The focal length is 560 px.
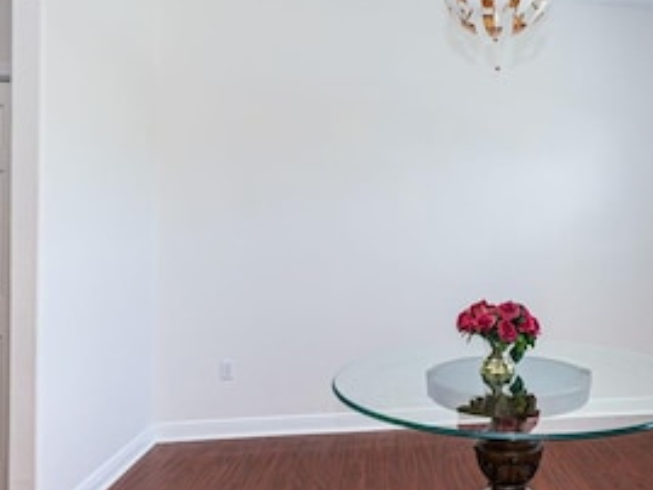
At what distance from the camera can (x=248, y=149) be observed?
3903 millimetres

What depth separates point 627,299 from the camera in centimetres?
368

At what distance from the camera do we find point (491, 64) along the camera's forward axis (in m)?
3.77

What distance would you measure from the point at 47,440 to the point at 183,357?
1190 millimetres

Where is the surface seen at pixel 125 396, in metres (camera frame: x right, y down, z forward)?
(-1.02, 0.84, 3.54)

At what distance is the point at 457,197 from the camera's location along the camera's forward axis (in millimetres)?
3787

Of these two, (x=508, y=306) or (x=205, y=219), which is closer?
(x=508, y=306)

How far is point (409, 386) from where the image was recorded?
2.23 m

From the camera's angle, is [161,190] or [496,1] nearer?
[496,1]

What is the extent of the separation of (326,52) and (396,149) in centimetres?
78

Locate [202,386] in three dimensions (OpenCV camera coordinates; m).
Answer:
(-0.70, 0.91, 3.93)

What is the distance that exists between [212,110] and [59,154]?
49.0 inches

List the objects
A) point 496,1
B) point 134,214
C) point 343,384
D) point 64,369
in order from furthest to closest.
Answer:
point 134,214
point 64,369
point 343,384
point 496,1

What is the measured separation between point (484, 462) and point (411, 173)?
2.18m

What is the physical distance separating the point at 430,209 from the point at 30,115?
7.19 feet

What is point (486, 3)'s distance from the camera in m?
1.86

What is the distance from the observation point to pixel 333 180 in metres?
3.86

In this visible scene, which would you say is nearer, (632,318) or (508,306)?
(508,306)

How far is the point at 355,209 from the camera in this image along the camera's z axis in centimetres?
385

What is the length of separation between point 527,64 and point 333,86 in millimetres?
1348

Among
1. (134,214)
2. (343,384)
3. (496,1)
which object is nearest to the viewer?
(496,1)

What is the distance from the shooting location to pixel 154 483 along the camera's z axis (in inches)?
129

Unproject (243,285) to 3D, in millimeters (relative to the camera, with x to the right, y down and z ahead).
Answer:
(-455, 261, 3919)
